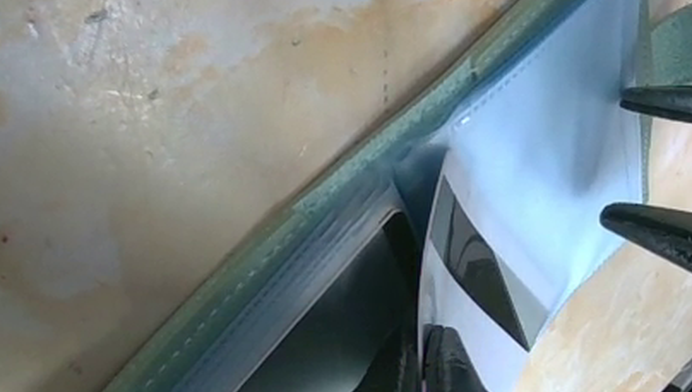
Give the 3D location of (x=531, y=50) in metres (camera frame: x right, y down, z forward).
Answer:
(0.037, -0.029, 0.146)

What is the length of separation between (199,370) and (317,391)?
0.088 feet

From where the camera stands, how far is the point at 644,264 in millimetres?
259

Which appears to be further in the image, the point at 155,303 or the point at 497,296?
the point at 497,296

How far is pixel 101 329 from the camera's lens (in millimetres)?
116

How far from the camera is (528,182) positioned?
165 mm

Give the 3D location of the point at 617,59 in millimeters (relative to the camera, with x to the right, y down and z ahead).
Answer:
(63, -32, 168)

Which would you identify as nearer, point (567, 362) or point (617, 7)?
point (617, 7)

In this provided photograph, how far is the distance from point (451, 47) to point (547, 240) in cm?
6.5

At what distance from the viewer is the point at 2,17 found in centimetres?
8.9

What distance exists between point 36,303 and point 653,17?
0.159 m

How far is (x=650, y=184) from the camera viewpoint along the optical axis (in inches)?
9.06

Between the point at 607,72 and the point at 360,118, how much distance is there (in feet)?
0.223

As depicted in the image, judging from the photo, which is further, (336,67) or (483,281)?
(483,281)

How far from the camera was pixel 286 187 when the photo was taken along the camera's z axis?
0.421 feet

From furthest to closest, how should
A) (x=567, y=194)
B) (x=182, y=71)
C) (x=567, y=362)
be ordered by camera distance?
(x=567, y=362)
(x=567, y=194)
(x=182, y=71)

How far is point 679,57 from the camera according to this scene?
0.187m

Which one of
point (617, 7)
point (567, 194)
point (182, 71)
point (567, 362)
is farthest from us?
point (567, 362)

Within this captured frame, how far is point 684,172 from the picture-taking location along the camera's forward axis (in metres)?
0.246

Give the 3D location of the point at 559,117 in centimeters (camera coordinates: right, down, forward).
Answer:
(4.7, -1.7, 16.2)

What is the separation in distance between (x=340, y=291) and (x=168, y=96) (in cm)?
4.8

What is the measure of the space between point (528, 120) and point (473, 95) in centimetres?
1.9

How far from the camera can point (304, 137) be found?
12.6cm
